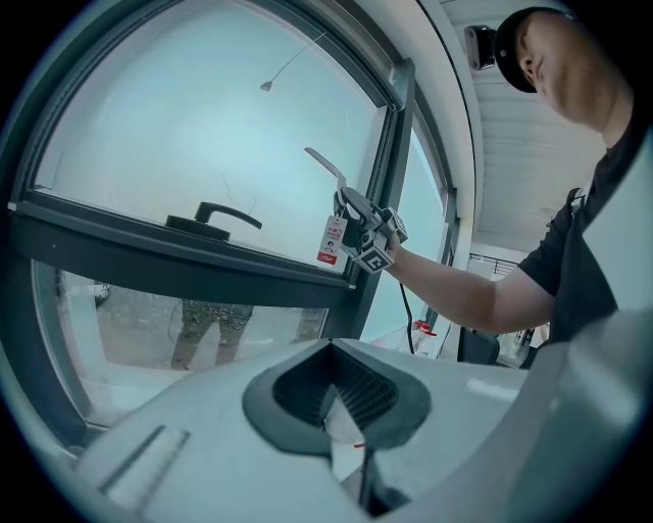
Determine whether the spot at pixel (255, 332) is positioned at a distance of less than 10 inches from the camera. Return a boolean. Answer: false
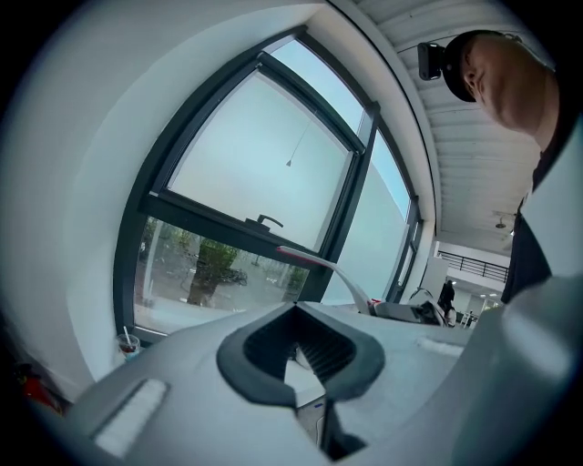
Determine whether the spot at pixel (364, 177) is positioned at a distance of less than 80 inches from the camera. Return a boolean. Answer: true
